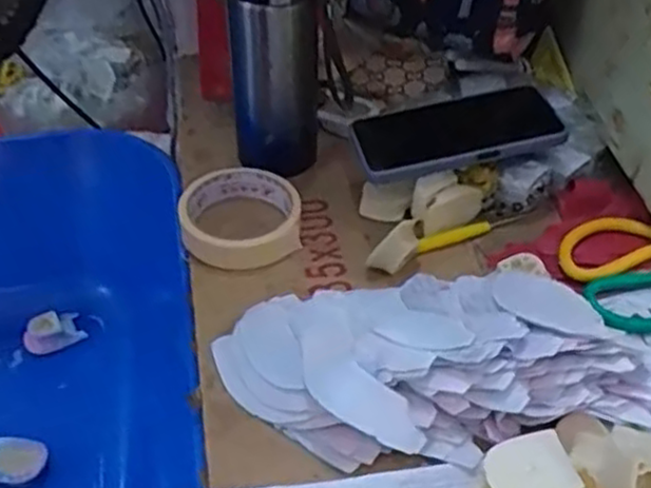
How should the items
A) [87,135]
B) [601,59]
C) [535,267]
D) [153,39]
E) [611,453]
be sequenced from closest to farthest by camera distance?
[611,453], [535,267], [601,59], [87,135], [153,39]

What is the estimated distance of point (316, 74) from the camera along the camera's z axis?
0.661m

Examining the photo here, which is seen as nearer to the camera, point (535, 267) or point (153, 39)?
point (535, 267)

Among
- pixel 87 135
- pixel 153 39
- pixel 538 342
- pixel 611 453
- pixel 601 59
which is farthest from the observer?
pixel 153 39

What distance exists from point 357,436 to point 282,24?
0.299m

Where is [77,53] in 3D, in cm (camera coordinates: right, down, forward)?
(-40.4, -31.3, 130.4)

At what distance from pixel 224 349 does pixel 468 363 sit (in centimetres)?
17.1

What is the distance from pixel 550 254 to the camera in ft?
1.902

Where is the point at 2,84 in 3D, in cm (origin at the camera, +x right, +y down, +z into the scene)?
(-54.4, -27.0, 135.7)

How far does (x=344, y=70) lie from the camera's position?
69.9 cm

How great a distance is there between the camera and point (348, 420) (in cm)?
45.9

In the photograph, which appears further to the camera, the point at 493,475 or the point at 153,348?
the point at 153,348

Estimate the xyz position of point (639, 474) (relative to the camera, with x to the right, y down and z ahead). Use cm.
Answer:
(17.3, 12.8, 40.6)

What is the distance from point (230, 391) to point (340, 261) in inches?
5.53

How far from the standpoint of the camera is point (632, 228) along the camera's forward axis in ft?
1.888

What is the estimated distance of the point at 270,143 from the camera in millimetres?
654

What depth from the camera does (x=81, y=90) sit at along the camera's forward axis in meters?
1.250

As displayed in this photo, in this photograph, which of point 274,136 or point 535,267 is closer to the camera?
point 535,267

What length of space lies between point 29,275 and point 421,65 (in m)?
0.481

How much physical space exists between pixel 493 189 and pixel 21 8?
0.419 meters

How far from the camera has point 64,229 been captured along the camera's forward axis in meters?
0.865

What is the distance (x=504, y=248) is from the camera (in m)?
0.597

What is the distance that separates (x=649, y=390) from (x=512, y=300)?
0.102 m
